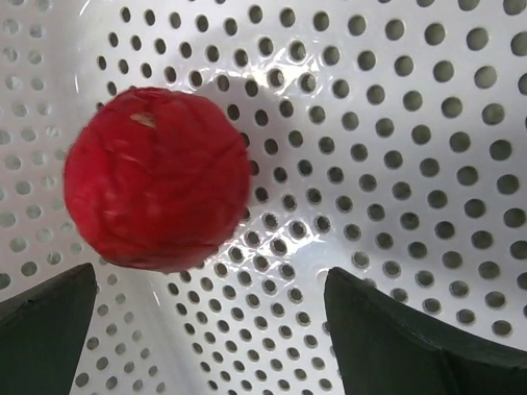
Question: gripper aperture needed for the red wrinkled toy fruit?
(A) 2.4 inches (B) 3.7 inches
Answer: A

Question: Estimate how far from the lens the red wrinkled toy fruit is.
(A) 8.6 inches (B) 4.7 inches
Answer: B

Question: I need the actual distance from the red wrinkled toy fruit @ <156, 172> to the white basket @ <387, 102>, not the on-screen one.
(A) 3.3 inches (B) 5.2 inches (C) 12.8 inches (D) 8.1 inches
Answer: A

